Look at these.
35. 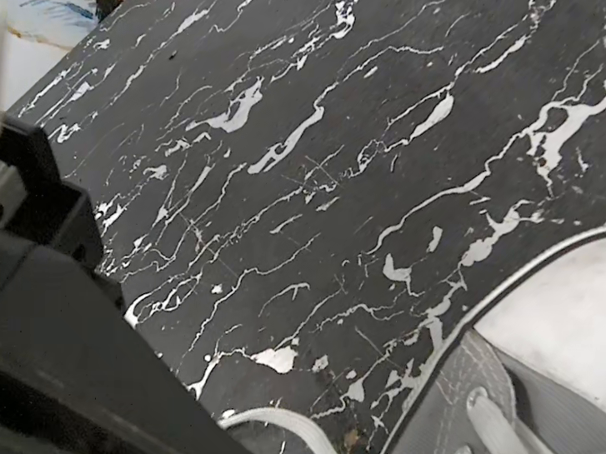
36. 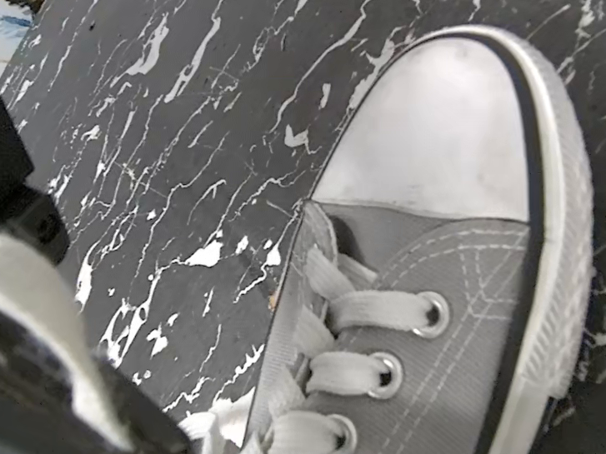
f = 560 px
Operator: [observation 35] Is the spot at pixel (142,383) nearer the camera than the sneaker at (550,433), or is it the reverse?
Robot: the spot at pixel (142,383)
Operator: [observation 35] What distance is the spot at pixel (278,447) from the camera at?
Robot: roughly 8.7 in
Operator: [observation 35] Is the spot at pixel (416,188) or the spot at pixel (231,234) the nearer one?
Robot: the spot at pixel (416,188)
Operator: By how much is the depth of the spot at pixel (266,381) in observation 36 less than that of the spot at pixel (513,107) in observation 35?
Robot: 4.2 in
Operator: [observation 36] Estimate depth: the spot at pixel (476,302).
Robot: roughly 4.8 in
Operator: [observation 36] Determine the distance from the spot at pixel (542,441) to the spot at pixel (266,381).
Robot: roughly 2.8 in
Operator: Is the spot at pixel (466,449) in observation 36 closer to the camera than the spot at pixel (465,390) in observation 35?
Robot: yes
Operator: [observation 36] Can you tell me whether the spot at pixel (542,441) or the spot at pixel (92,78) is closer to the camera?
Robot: the spot at pixel (542,441)
